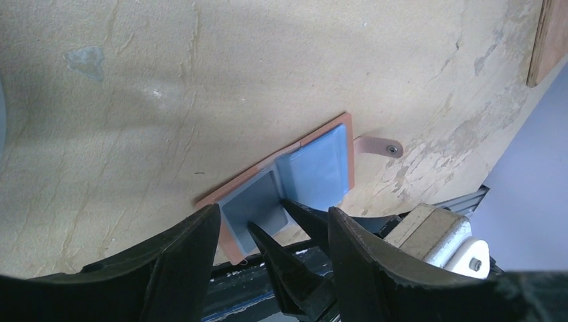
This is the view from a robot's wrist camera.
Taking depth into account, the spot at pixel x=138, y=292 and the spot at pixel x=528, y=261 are 85.3 centimeters apart.
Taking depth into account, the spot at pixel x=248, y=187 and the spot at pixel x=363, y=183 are 17.2 centimeters apart.
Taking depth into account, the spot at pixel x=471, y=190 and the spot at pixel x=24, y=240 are 76.1 centimeters apart.
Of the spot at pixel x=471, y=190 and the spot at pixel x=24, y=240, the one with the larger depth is the spot at pixel x=471, y=190.
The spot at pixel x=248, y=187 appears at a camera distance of 24.1 centimeters.
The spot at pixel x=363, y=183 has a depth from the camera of 35.7 centimeters.
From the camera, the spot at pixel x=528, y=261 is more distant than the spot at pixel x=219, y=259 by 37.4 centimeters.
